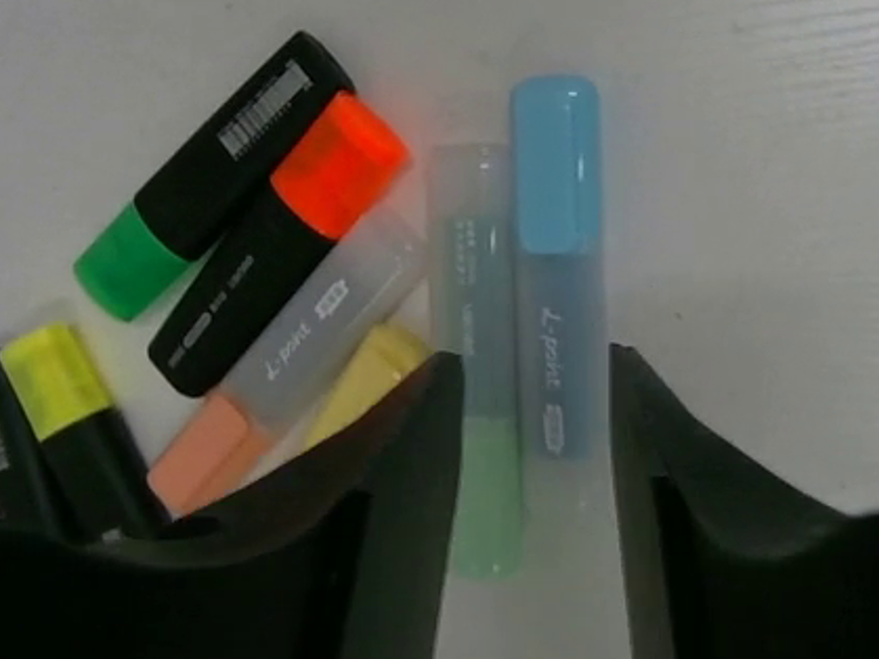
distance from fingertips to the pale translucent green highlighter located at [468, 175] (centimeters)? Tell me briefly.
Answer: About 9.0 cm.
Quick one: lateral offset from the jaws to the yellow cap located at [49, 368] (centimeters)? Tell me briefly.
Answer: 15.6 cm to the left, roughly.
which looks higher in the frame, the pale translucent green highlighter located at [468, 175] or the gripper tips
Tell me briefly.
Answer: The pale translucent green highlighter located at [468, 175] is higher in the frame.
